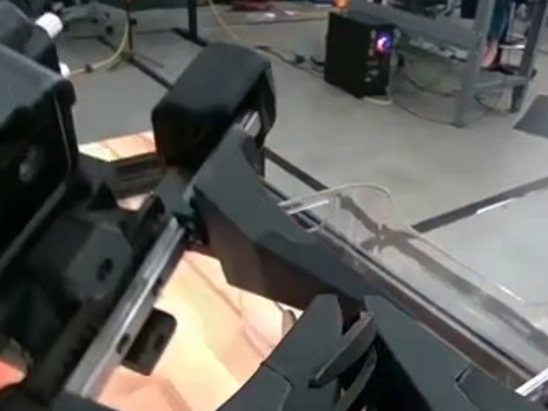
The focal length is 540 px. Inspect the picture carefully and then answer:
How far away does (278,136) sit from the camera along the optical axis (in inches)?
120.55

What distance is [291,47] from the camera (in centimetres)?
444.7

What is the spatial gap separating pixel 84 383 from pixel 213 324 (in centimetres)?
35.5

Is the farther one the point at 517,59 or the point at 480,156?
the point at 517,59

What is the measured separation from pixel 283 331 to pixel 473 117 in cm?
325.3

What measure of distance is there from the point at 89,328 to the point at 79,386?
0.052ft

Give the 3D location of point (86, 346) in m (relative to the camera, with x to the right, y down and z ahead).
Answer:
(-0.052, 0.039, 0.151)

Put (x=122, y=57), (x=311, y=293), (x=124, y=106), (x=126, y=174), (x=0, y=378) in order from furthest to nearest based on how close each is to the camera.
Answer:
(x=122, y=57) → (x=124, y=106) → (x=126, y=174) → (x=0, y=378) → (x=311, y=293)

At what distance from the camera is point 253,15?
5293mm

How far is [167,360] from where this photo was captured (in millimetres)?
461

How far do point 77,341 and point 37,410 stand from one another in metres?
0.024

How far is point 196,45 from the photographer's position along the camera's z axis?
447.0cm

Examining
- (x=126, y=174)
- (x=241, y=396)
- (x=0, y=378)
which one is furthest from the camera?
(x=126, y=174)

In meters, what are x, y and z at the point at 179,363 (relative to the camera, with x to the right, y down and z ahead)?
(-0.079, 0.133, 0.457)

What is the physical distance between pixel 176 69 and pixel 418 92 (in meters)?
1.708

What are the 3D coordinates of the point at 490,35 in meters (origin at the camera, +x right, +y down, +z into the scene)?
(1.328, -1.038, 3.286)

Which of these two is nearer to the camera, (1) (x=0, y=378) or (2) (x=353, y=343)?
(2) (x=353, y=343)

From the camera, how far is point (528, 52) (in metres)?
3.391

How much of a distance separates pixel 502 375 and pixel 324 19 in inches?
205.06

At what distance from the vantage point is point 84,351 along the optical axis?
151mm

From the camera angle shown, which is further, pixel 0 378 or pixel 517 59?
pixel 517 59

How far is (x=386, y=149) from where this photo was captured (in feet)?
9.706

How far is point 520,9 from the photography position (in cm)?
339.4
